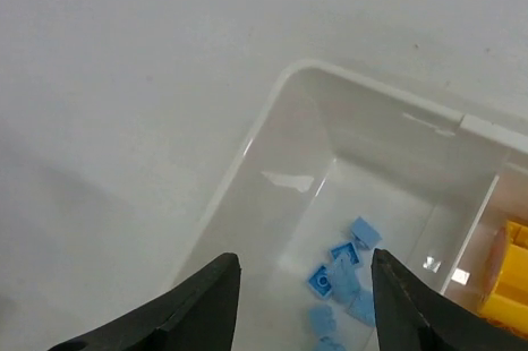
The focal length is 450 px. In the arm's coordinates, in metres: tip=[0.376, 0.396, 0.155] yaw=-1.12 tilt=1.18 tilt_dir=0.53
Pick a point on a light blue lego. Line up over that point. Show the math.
Light blue lego: pixel (322, 319)
Where the gripper would land: (347, 294)
Error right in the picture ≈ -0.015 m
Error up in the picture ≈ -0.014 m
Picture right, in the arm's axes = (cos(yaw), sin(yaw)) = (cos(-1.12), sin(-1.12)) = (0.436, -0.900)
Picture up, in the arm's axes = (-sin(yaw), cos(yaw)) = (0.900, 0.436)
Move = error right * picture right + error up * picture up = -0.015 * (0.436, -0.900) + (-0.014) * (0.900, 0.436) = (-0.019, 0.007) m
Goal = tip + move = (0.376, 0.396) + (-0.019, 0.007) = (0.357, 0.403) m
Length of the move = sqrt((-0.019)^2 + 0.007^2) = 0.02025 m
Already lined up (within 0.02 m)? 0.02025 >= 0.02, so no
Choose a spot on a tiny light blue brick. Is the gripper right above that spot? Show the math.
Tiny light blue brick: pixel (367, 237)
Where the gripper would land: (347, 294)
Error right in the picture ≈ 0.013 m
Error up in the picture ≈ 0.033 m
Picture right, in the arm's axes = (cos(yaw), sin(yaw)) = (cos(-1.12), sin(-1.12)) = (0.436, -0.900)
Picture up, in the arm's axes = (-sin(yaw), cos(yaw)) = (0.900, 0.436)
Move = error right * picture right + error up * picture up = 0.013 * (0.436, -0.900) + 0.033 * (0.900, 0.436) = (0.035, 0.003) m
Goal = tip + move = (0.376, 0.396) + (0.035, 0.003) = (0.411, 0.399) m
Length of the move = sqrt(0.035^2 + 0.003^2) = 0.035 m
Lined up (within 0.02 m)? 0.035 >= 0.02, so no
